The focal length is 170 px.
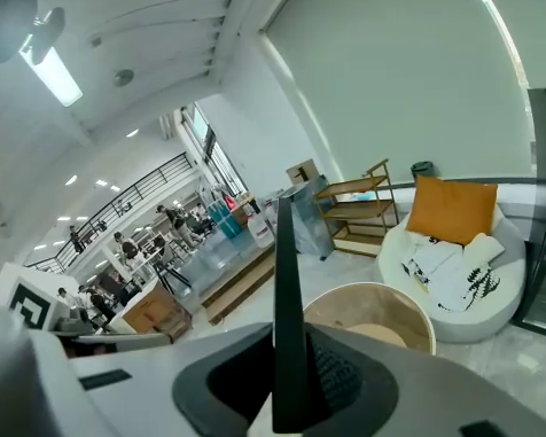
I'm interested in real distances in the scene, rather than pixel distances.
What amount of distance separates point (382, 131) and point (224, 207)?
3310 mm

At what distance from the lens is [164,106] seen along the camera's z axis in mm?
2064

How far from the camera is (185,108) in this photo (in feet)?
17.392

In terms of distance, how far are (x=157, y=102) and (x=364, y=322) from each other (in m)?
3.261

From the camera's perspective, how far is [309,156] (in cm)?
187.4

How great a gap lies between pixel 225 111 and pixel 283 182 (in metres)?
1.604

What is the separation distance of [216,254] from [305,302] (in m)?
2.535

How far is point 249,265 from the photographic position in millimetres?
2311

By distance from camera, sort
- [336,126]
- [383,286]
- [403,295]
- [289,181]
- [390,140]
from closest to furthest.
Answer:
[403,295] → [383,286] → [390,140] → [336,126] → [289,181]

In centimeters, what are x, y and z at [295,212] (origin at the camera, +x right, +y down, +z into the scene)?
(21.8, -5.9, 170.0)

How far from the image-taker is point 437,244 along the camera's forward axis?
80.4 centimetres

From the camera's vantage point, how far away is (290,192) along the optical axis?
2005 mm

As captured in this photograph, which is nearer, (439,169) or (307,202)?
(439,169)

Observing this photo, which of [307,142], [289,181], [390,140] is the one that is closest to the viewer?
[390,140]

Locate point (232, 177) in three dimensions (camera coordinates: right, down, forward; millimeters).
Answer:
(-1213, -1232, 5159)

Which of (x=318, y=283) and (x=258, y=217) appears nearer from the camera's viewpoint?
(x=318, y=283)

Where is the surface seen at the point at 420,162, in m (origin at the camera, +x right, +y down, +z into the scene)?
(1.100, -0.466, 1.036)

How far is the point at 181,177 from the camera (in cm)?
712.3

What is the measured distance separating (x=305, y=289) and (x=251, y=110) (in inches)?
91.43

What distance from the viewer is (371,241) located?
1450mm

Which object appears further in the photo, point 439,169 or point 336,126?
point 336,126

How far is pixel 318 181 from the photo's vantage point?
174.1 cm

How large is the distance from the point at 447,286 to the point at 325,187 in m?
1.396
